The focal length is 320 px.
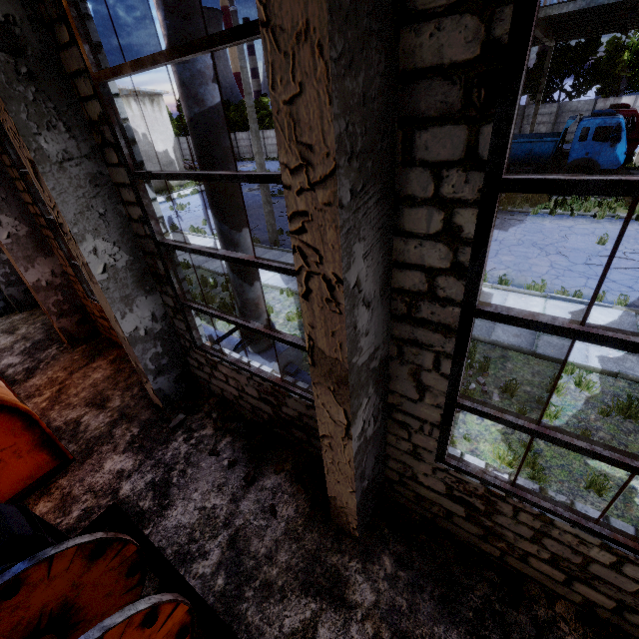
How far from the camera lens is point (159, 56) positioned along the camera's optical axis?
121 inches

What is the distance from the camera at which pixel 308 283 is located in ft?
7.51

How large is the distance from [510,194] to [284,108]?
21417mm

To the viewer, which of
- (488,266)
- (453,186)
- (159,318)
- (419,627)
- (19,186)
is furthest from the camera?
(488,266)

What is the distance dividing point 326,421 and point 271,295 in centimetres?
872

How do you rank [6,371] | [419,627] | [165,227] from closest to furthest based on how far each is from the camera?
[419,627]
[165,227]
[6,371]

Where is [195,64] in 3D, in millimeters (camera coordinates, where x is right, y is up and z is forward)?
(-1629, 3343, 4188)

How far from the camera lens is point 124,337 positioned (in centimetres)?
552

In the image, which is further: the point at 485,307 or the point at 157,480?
the point at 157,480

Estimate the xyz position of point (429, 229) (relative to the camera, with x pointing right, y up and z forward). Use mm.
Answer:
(832, 681, 2408)

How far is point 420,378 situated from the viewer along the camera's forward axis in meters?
3.21

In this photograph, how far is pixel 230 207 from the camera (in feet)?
17.0

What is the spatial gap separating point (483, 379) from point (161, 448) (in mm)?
6639

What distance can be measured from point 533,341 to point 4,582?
9630 mm

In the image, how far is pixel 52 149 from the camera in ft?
13.3

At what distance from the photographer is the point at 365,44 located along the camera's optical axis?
5.49ft

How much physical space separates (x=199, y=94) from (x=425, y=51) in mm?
3649

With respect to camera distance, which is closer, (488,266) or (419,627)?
(419,627)

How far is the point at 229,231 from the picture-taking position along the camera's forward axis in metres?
5.38

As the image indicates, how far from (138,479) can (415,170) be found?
6.10 metres

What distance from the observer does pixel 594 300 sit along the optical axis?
920 centimetres

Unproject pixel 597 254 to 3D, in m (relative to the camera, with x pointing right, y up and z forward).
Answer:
(10.19, 2.40, 11.71)

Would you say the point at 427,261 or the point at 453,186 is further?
the point at 427,261
